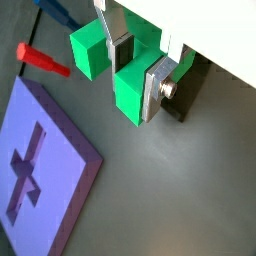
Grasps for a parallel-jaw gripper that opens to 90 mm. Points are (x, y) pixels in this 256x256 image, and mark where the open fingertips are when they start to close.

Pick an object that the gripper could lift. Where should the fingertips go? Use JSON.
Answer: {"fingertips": [[35, 74], [41, 43]]}

